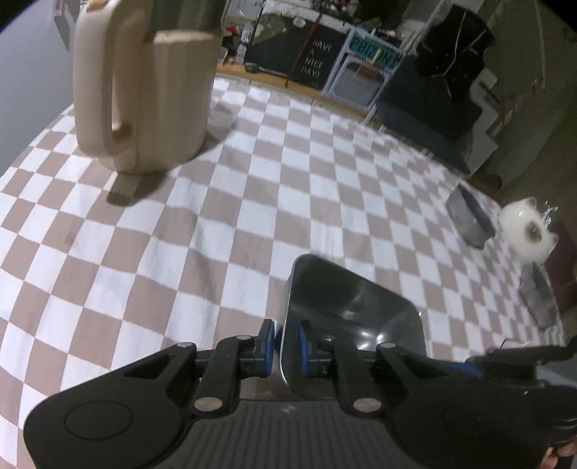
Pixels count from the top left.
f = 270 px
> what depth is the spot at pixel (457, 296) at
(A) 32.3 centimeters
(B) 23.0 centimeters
(A) 32.3 centimeters
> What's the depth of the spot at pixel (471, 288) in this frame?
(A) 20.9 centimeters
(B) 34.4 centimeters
(B) 34.4 centimeters
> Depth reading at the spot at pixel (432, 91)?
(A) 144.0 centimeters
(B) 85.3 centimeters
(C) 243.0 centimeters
(A) 144.0 centimeters
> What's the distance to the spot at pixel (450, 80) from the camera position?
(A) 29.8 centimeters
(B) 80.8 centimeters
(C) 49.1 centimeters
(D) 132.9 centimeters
(D) 132.9 centimeters
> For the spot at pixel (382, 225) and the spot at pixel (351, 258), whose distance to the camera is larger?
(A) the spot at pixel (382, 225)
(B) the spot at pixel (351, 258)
(A) the spot at pixel (382, 225)
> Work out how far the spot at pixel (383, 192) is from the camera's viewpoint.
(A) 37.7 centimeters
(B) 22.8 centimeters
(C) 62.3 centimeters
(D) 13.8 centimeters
(A) 37.7 centimeters
